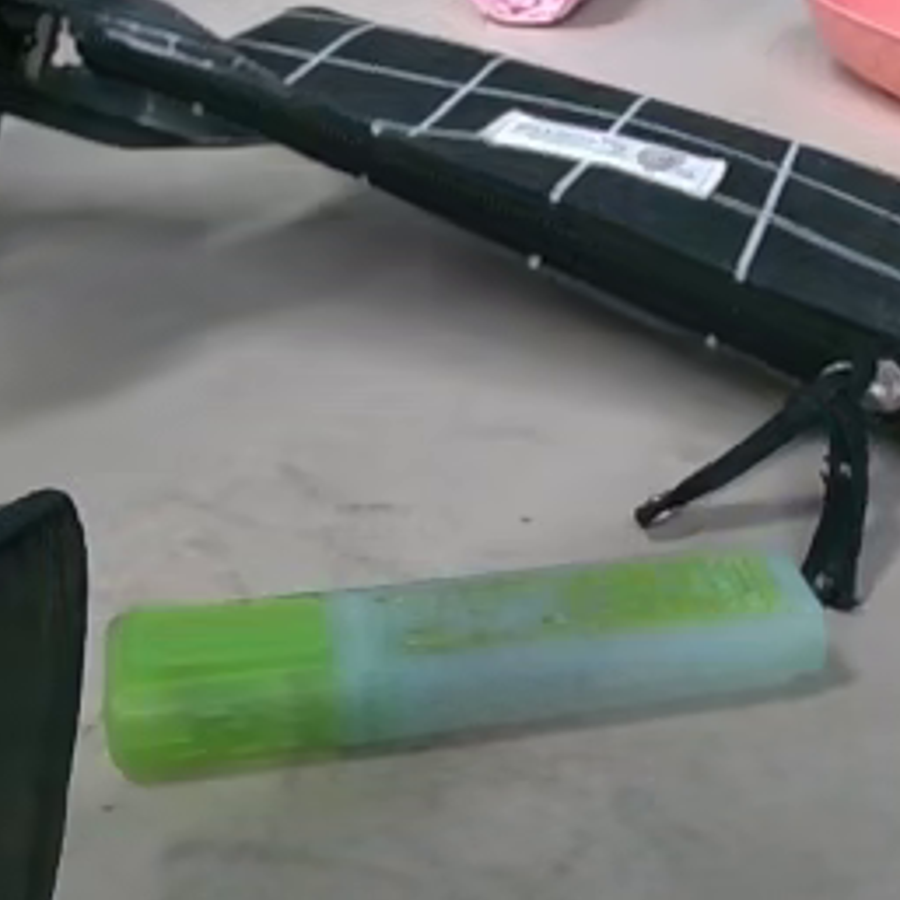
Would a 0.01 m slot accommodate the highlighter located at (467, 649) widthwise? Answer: No.
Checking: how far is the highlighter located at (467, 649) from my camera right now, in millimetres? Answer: About 215 mm.
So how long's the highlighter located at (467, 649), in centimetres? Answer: About 11.3 cm.
